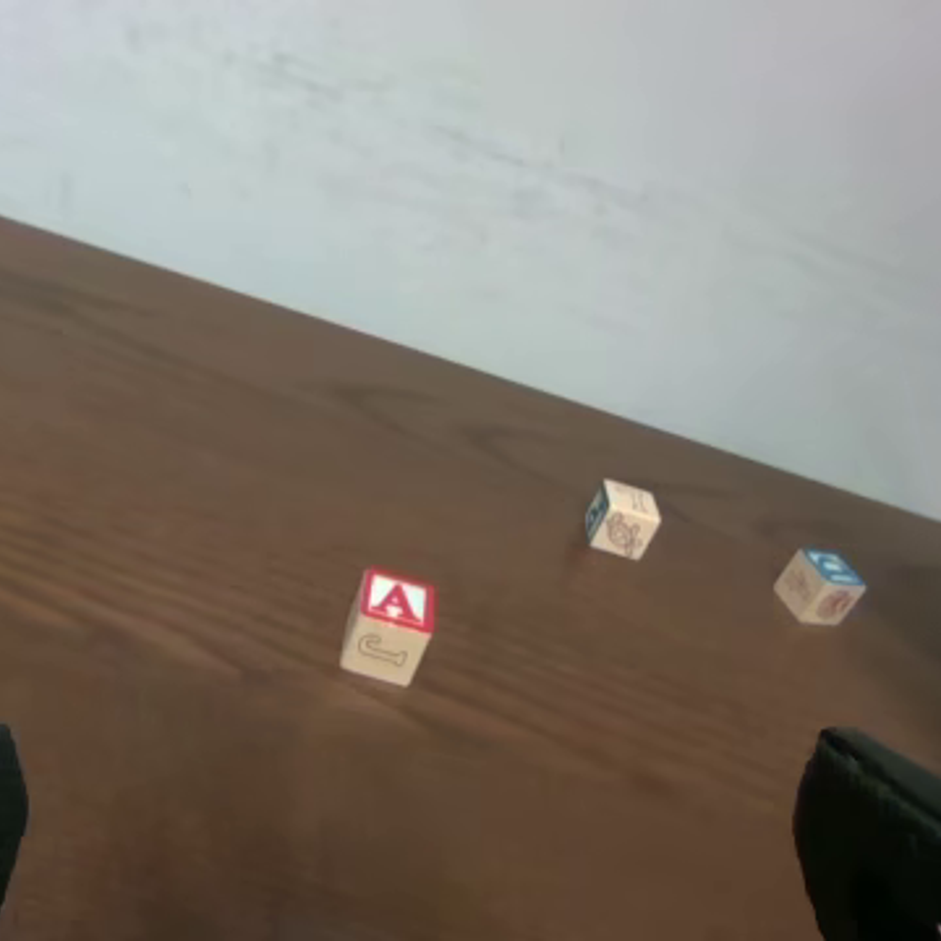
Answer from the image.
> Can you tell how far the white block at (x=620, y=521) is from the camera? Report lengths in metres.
I'd say 0.458 m.
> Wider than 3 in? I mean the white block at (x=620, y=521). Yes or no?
No
